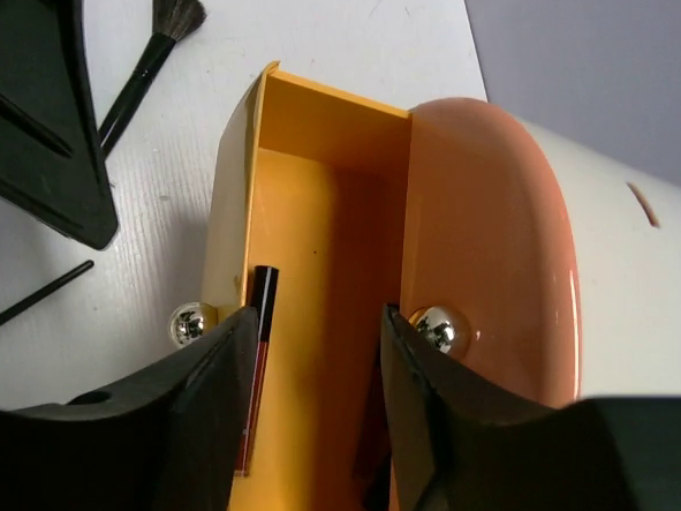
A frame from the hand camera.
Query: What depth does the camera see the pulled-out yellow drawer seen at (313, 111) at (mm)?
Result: 213mm
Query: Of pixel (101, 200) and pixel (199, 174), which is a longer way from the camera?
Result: pixel (199, 174)
